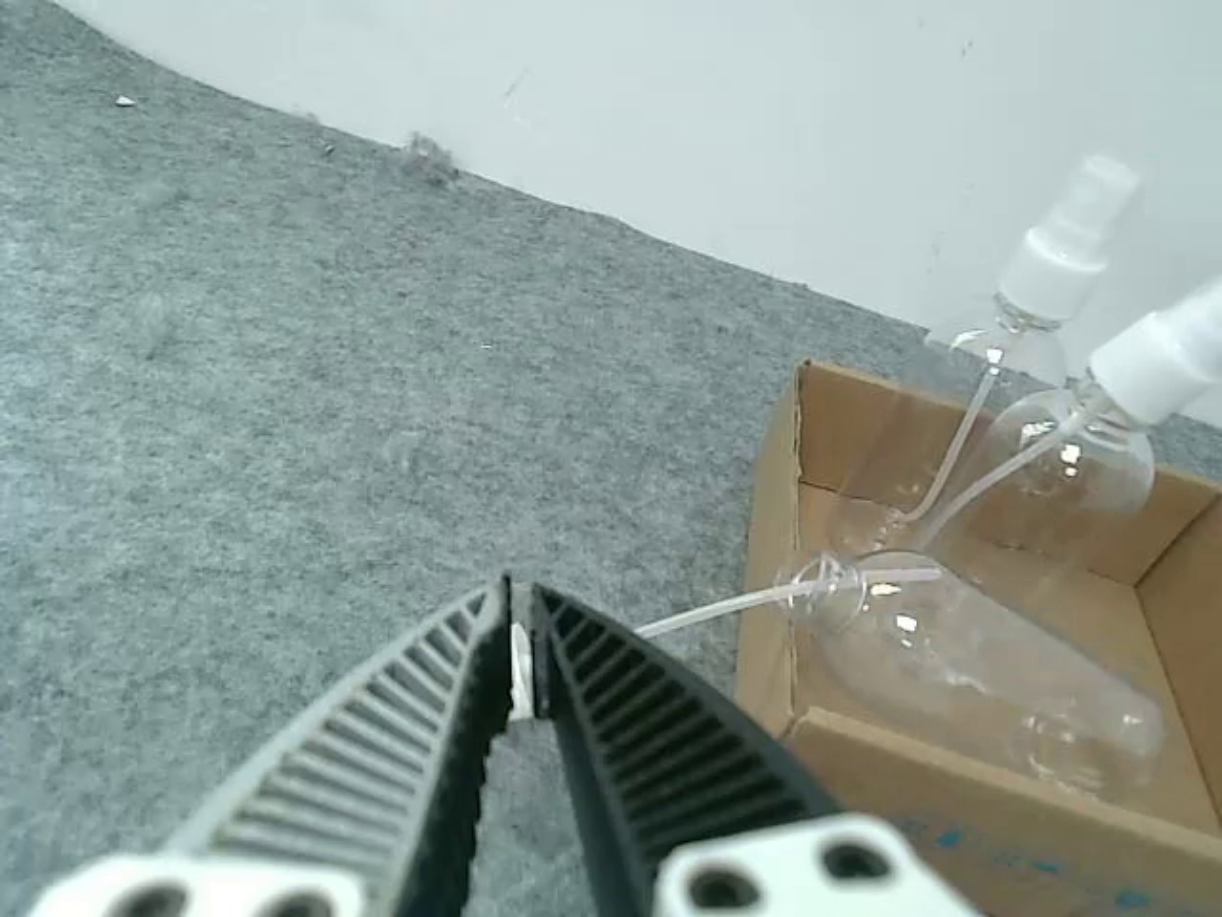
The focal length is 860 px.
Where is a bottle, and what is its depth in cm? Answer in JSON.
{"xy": [999, 352], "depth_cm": 25.5}
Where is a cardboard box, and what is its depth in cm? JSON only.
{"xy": [1033, 849], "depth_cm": 18.8}
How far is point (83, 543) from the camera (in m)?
0.237
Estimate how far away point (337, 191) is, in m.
0.419
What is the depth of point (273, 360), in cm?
31.4
